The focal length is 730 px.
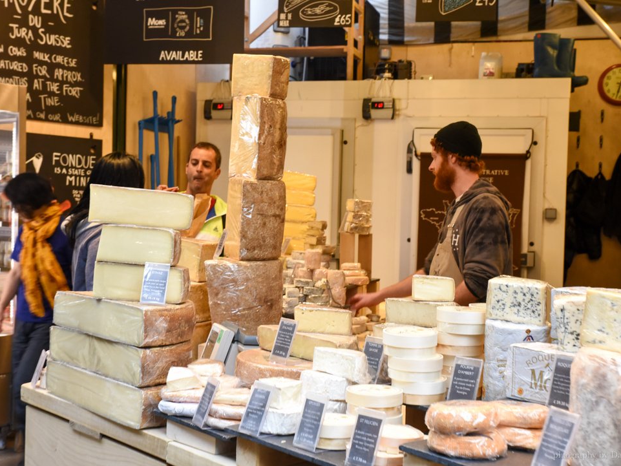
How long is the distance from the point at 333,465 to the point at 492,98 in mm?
5433

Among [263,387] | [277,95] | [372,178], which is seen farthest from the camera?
[372,178]

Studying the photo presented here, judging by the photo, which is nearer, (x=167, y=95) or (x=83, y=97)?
(x=83, y=97)

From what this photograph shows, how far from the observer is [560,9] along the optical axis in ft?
24.7

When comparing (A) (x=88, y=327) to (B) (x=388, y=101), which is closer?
(A) (x=88, y=327)

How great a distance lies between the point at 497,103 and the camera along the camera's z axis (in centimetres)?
649

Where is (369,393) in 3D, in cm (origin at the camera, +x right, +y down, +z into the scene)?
(14, 39, 176)

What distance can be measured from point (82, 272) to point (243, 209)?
2.96 ft

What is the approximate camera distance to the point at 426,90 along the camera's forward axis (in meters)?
6.70

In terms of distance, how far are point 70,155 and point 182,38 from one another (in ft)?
4.48

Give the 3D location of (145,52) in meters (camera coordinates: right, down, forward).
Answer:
(-1.21, -1.32, 5.33)

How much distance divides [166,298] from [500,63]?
5213 millimetres

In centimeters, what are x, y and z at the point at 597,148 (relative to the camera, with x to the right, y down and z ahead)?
(300, -88, 756)

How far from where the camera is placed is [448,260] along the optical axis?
3.40 metres

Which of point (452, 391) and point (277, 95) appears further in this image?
point (277, 95)

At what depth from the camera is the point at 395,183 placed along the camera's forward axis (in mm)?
6844

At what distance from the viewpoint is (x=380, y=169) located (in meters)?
6.89

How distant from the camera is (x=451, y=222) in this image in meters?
3.44

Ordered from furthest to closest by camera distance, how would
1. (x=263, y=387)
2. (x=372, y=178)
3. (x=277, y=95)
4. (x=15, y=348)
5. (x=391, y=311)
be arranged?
(x=372, y=178) > (x=15, y=348) > (x=277, y=95) > (x=391, y=311) > (x=263, y=387)

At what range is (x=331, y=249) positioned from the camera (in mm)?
4764

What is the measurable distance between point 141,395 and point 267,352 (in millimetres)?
430

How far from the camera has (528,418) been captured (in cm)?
162

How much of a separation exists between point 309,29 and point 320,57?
0.30 metres
